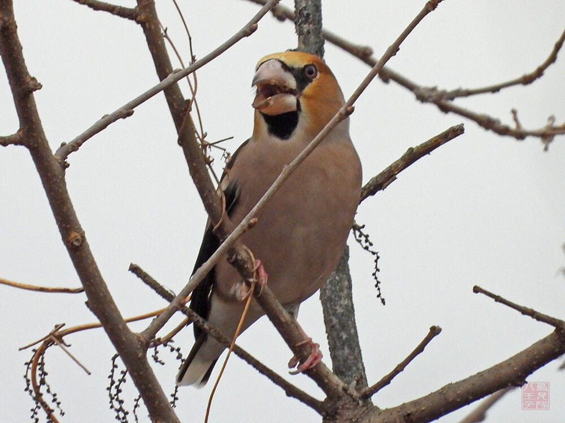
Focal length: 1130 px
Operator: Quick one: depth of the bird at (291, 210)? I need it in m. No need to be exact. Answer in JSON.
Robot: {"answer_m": 0.54}
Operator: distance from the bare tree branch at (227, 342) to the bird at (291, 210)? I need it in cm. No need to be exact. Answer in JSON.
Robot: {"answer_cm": 10}
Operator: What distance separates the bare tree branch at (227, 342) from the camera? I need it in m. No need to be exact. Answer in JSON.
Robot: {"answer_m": 0.47}
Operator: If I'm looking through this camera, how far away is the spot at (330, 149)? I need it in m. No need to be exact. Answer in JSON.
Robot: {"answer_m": 0.56}
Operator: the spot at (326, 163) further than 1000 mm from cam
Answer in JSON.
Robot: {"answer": false}
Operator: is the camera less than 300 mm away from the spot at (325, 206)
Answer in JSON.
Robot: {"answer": false}
